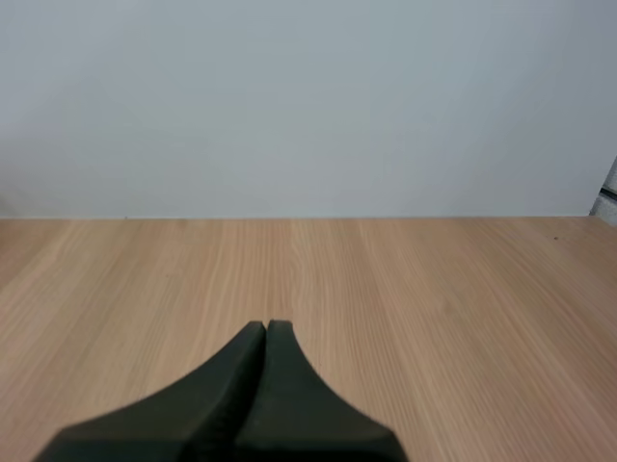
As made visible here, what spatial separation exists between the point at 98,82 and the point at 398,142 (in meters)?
0.32

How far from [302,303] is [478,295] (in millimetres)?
168

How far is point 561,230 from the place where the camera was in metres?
0.46

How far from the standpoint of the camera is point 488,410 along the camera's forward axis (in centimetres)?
25.3

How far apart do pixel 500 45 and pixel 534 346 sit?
0.968ft

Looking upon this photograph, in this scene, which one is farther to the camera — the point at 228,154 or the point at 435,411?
the point at 228,154

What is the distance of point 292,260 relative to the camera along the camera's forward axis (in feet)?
1.30

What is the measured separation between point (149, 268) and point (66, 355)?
115 millimetres

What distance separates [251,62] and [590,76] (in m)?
0.36

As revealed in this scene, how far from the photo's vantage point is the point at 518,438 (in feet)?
0.78

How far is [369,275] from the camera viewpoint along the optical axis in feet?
1.24

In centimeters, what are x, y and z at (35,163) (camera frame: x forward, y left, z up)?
(41.6, 31.0, 8.1)

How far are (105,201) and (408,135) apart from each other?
366mm

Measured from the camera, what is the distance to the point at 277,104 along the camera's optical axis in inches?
15.64

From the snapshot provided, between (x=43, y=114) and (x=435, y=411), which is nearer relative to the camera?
(x=435, y=411)

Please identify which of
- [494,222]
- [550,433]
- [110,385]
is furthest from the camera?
[494,222]

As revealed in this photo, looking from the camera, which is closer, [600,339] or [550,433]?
[550,433]

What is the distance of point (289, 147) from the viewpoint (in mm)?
425

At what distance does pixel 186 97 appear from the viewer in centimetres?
38.7

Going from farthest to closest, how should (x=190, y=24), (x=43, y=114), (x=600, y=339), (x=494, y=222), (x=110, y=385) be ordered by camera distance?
1. (x=494, y=222)
2. (x=43, y=114)
3. (x=190, y=24)
4. (x=600, y=339)
5. (x=110, y=385)

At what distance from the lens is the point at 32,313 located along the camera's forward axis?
0.32 m

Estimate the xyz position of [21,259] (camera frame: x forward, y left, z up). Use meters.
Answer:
(0.382, 0.298, -0.025)

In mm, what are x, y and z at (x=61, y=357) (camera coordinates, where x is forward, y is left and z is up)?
(279, 188, -93)
